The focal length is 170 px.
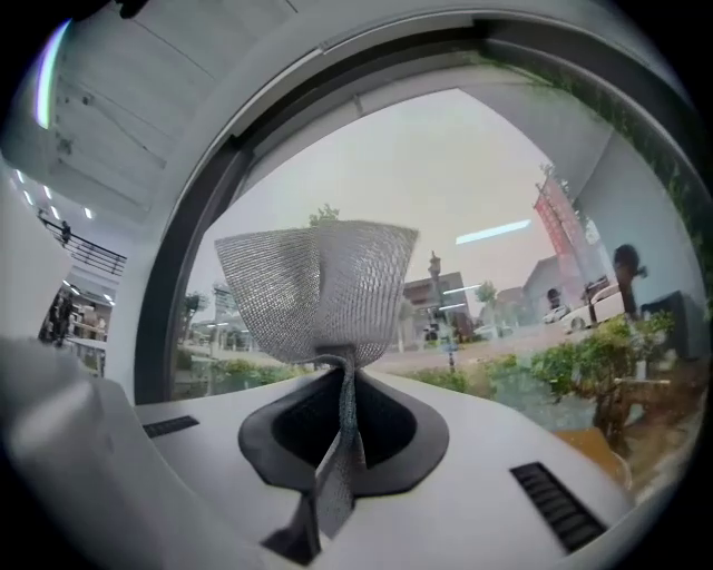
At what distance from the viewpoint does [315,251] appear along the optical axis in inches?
3.73

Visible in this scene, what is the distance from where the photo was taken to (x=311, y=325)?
0.10 m

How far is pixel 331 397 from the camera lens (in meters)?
0.07

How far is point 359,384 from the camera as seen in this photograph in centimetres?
7.6

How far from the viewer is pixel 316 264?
0.311 feet

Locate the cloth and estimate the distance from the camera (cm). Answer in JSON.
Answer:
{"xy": [318, 287], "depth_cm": 9.5}

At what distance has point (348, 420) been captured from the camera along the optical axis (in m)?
0.07

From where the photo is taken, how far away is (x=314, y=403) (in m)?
0.07

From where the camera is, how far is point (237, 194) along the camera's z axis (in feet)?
2.69
